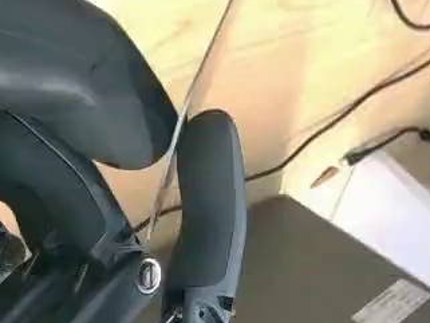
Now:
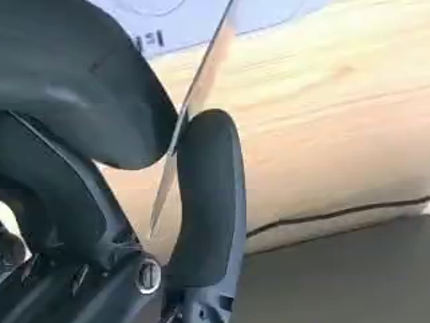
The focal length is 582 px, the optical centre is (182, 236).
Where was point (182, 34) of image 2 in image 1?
out of view
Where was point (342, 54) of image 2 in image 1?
[179, 6]
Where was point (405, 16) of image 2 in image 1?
out of view
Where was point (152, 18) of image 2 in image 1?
out of view
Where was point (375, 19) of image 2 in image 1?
out of view
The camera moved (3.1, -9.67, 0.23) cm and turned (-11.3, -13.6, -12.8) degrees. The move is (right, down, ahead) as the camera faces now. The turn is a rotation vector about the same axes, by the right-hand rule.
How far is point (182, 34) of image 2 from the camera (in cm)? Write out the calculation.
Match in image 1: out of view, so can't triangulate
Estimated depth ≈ 21.5 cm
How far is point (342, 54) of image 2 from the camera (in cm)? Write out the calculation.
Match in image 1: (179, 6)
Lens distortion: small
Corrected for the turn = (179, 6) rotated by (11.3, 13.6, 12.8) degrees = (400, -130)
Shift in y = -130 - 54 = -184 px
Pixels from centre = -130 - 236 = -366 px
Depth = (focal length * move down - pixels from centre * move ahead) / shift = (582 * (-9.67) - (-366) * 0.23) / (-184) = (-5627.94 - (-84.18)) / (-184) = -5543.76 / (-184) = 30.1 cm
